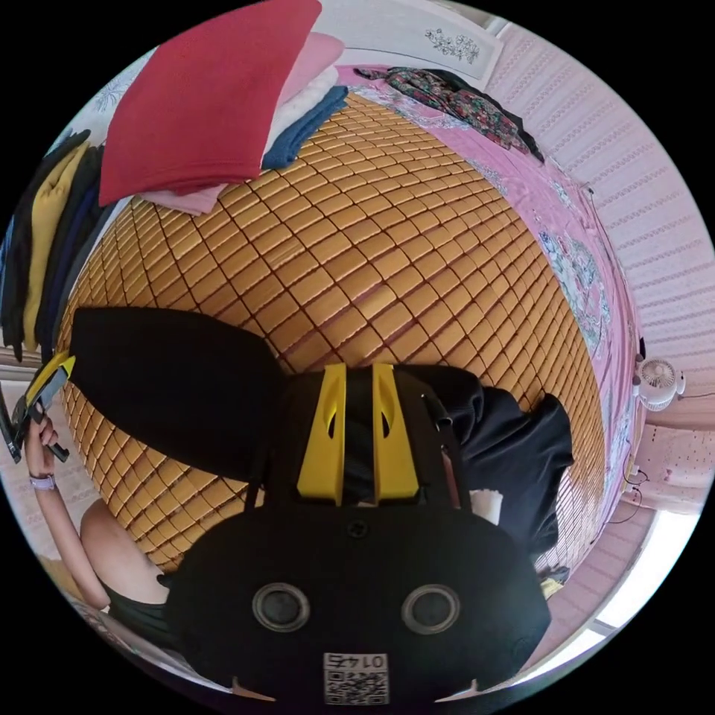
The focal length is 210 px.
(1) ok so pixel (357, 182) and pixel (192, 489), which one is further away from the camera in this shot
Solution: I think pixel (357, 182).
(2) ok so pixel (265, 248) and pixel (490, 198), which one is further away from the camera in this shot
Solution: I think pixel (490, 198).
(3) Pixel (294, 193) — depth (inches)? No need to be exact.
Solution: Close to 9 inches.
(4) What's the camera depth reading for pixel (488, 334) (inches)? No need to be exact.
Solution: Maybe 10 inches.
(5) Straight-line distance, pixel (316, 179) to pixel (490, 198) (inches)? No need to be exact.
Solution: Around 14 inches.
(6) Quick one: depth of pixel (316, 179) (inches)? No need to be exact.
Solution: Roughly 9 inches from the viewpoint.
